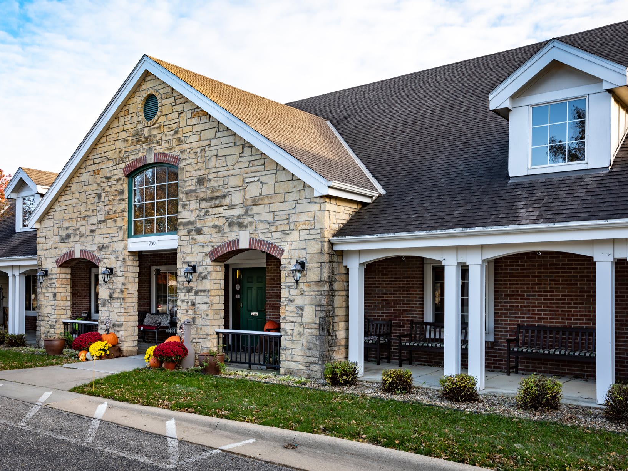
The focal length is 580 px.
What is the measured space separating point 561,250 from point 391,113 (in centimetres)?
763

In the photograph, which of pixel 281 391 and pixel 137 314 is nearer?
pixel 281 391

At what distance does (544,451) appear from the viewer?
6445 mm

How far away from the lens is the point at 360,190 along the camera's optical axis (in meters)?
11.6

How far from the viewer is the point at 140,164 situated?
1427 cm

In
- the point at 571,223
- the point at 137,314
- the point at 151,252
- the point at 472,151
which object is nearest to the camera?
the point at 571,223

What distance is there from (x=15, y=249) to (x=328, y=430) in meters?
15.1

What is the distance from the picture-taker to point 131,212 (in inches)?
579

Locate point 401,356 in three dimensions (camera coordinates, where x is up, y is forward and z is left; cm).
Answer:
(-267, 1294, -193)

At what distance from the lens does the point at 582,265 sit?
1100 cm

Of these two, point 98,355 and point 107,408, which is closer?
point 107,408

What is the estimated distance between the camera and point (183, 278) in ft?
43.6

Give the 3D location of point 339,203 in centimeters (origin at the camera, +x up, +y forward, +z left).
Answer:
(63, 1147, -51)

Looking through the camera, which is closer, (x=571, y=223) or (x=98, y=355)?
(x=571, y=223)

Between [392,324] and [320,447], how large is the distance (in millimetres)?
6554

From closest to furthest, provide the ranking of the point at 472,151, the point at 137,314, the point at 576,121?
1. the point at 576,121
2. the point at 472,151
3. the point at 137,314

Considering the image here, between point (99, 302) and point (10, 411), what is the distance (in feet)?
20.7

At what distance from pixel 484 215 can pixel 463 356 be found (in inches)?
157

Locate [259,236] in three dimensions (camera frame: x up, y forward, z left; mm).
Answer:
(-16, 11957, 1135)

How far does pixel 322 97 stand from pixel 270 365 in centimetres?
947

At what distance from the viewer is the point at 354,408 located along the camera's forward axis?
8536mm

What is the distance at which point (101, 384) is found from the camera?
1069cm

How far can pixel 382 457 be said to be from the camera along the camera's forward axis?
21.2 feet
